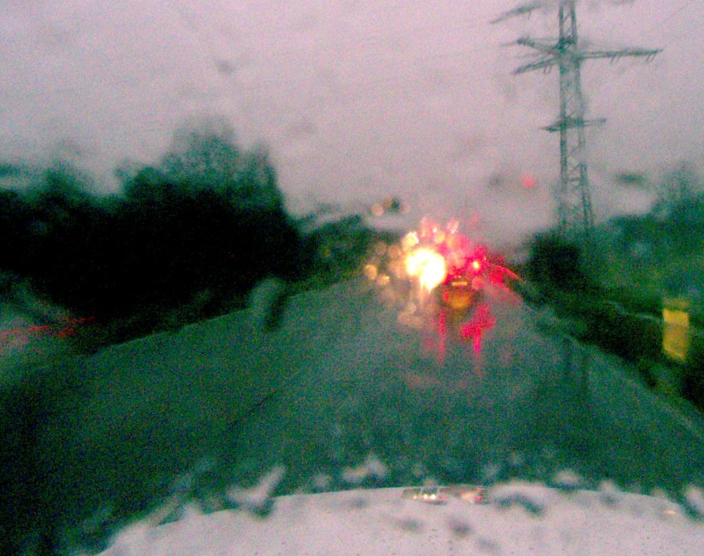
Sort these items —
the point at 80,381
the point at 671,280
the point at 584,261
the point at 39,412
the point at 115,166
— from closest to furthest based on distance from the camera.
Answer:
the point at 39,412, the point at 80,381, the point at 671,280, the point at 584,261, the point at 115,166

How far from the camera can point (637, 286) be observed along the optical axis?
324 inches

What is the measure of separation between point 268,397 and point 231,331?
544cm

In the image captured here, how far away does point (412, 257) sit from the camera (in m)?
74.2

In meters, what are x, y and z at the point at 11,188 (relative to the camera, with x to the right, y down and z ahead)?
(-9.04, -2.45, 18.63)

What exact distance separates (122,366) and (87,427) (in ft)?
2.51

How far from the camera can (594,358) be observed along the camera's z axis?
867 centimetres

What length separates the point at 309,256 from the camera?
47.1 meters

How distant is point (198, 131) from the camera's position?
3693 cm

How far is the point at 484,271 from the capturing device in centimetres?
1947

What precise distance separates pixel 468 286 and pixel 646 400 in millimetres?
13242

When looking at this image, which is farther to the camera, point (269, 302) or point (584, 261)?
point (584, 261)

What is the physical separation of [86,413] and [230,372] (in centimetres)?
326

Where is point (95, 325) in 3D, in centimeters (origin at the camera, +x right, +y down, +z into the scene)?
(-201, 37, 549)

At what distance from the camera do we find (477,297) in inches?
762

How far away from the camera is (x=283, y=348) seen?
34.5 feet

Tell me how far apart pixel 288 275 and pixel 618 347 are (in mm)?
31851

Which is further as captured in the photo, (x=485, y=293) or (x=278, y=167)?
(x=278, y=167)

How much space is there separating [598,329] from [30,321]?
9.13 metres

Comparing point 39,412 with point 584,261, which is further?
point 584,261

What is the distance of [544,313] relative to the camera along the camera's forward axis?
1499 cm

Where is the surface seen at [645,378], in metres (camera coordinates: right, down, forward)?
(3.55, 1.20, 7.18)

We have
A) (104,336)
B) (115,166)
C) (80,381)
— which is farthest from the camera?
(115,166)
